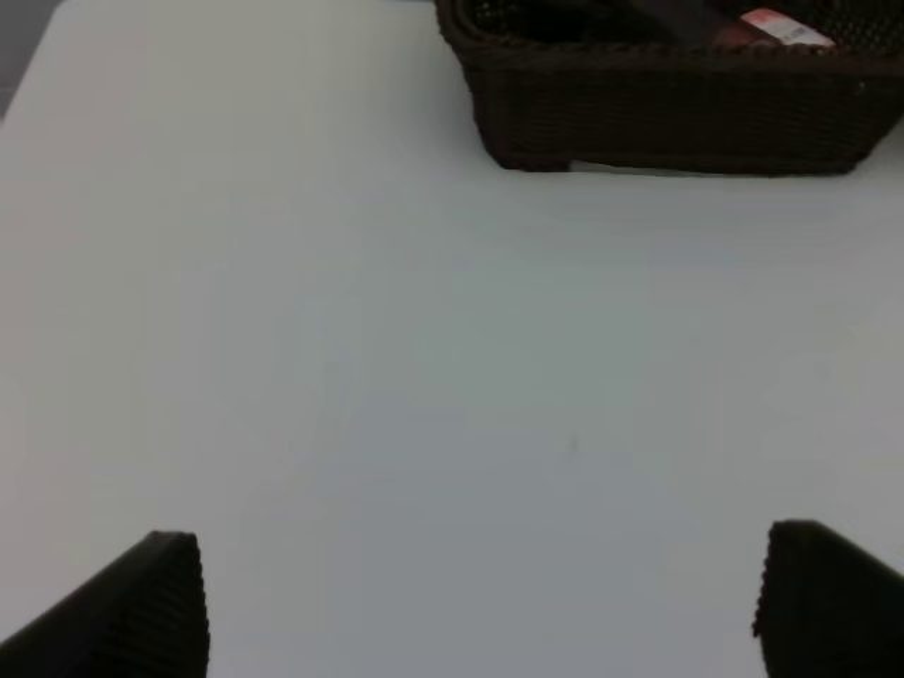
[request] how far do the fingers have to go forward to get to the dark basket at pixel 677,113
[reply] 0.386 m
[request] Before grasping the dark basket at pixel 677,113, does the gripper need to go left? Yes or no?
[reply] no
